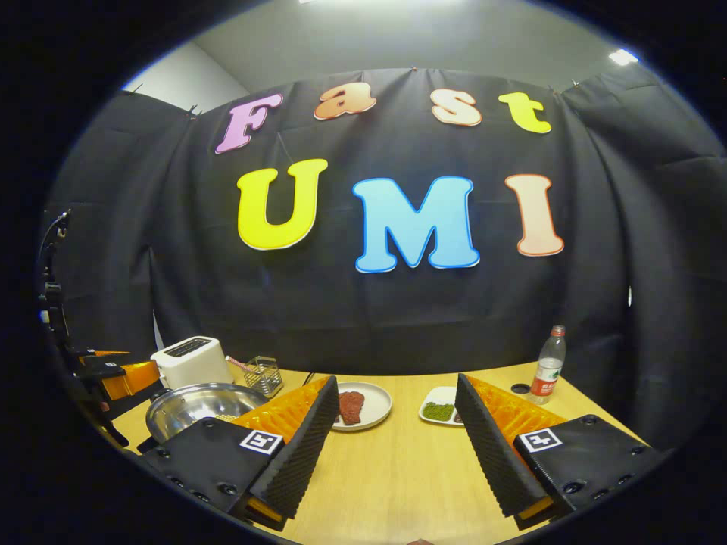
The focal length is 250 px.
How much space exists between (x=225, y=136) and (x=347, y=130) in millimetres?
551

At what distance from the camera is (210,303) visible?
0.764 m

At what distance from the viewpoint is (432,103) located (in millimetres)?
649

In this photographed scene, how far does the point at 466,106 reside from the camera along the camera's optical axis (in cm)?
63.6

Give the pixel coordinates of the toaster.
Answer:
(192, 362)

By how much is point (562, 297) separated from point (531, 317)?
138mm

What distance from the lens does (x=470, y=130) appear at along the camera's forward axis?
63.2cm

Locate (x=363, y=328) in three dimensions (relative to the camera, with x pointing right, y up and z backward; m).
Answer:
(-0.004, -0.188, -0.698)

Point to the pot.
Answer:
[202, 405]

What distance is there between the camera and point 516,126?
0.599 m

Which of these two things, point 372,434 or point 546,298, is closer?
point 372,434

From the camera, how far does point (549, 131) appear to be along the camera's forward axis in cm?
56.6

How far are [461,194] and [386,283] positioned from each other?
14.72 inches

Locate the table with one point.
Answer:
[403, 469]

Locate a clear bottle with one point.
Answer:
[549, 365]

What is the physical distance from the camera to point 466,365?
64.6cm

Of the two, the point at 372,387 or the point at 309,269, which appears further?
the point at 309,269

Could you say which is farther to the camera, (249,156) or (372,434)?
(249,156)

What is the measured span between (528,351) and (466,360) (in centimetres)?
22.0

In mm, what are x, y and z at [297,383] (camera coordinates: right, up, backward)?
(-198, -355, -614)

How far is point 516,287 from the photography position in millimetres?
616
